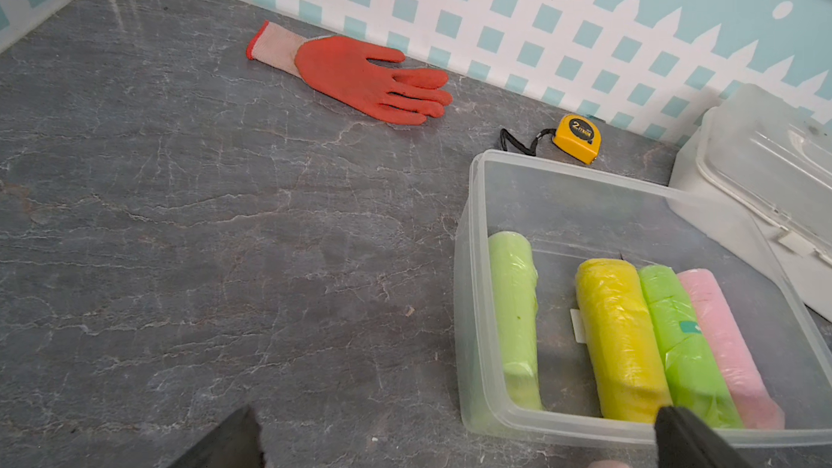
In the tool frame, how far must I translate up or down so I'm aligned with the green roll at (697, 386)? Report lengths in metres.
For the arm to point straight at the green roll at (697, 386), its up/down shift in the gripper's frame is 0.173 m down.

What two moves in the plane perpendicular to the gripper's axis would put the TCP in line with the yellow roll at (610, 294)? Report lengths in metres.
The sideways and vertical offset from the gripper's axis to the yellow roll at (610, 294) is 0.132 m right and 0.127 m down.

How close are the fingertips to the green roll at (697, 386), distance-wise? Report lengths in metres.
The fingertips are 0.305 m from the green roll at (697, 386).

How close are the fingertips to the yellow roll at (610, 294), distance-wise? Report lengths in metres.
The fingertips are 0.278 m from the yellow roll at (610, 294).

